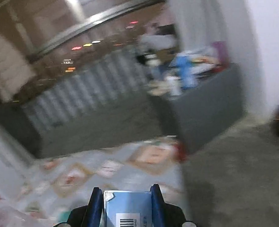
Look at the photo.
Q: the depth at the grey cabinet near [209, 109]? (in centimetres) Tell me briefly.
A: The grey cabinet near [209, 109] lies at roughly 107.0 cm from the camera.
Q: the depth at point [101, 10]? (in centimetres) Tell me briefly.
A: Point [101, 10] lies at roughly 215.3 cm from the camera.
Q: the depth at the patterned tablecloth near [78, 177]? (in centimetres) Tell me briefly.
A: The patterned tablecloth near [78, 177] lies at roughly 56.8 cm from the camera.
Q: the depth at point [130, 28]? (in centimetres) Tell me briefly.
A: Point [130, 28] lies at roughly 218.7 cm from the camera.
